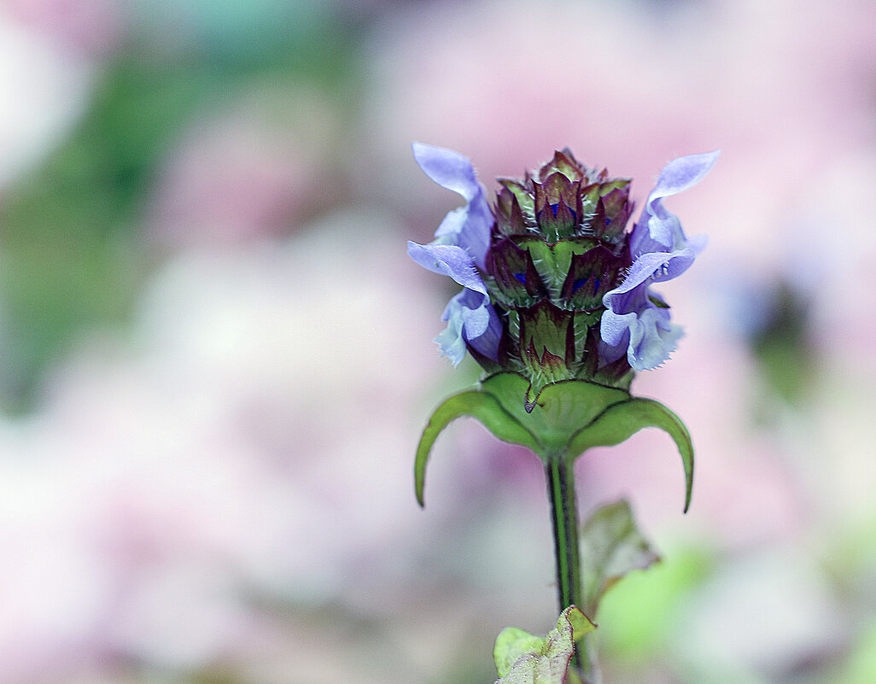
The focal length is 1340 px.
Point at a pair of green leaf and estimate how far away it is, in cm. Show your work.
Location: (557, 419)
Edge pixels: (430, 419), (685, 428)
Apparent size = √((685 - 430)² + (428 - 419)²) = 255 px
True size ≈ 2.3 cm
Distance = focal length · true size / apparent size = 1340 · 2.3 / 255 = 12.1 cm
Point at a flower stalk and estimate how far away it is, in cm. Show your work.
Location: (566, 537)
Edge pixels: (557, 454), (581, 672)
Apparent size = √((581 - 557)² + (672 - 454)²) = 219 px
True size ≈ 2.0 cm
Distance = focal length · true size / apparent size = 1340 · 2.0 / 219 = 12.2 cm
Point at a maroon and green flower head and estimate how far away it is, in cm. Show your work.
Location: (558, 269)
Edge pixels: (408, 253), (679, 274)
Apparent size = √((679 - 408)² + (274 - 253)²) = 272 px
True size ≈ 2.5 cm
Distance = focal length · true size / apparent size = 1340 · 2.5 / 272 = 12.3 cm
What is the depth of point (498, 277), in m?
0.13
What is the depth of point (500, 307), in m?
0.13
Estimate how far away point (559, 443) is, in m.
0.12
